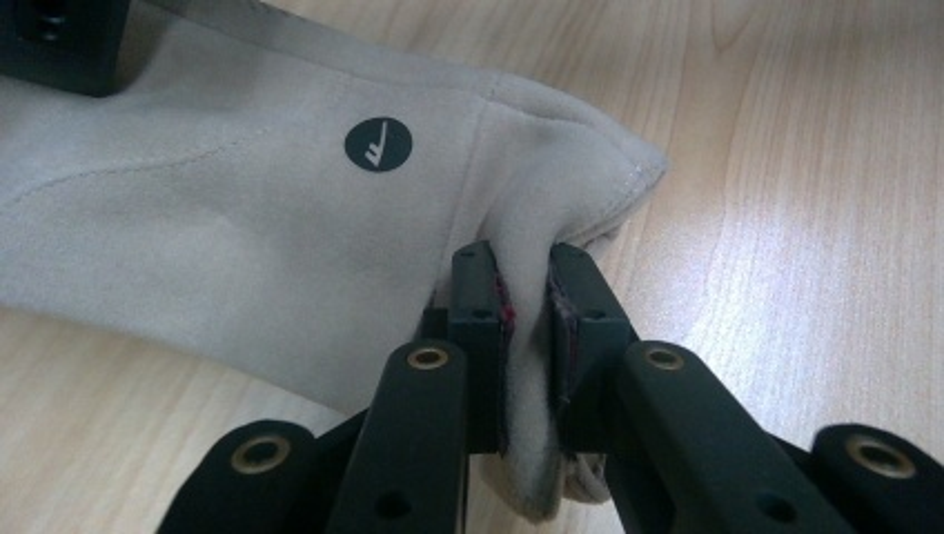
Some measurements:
- Tell me if the small round dark logo is wider than 3 centimeters.
- Nope.
- Guess how far the small round dark logo is from the lens.
- 14.3 centimeters.
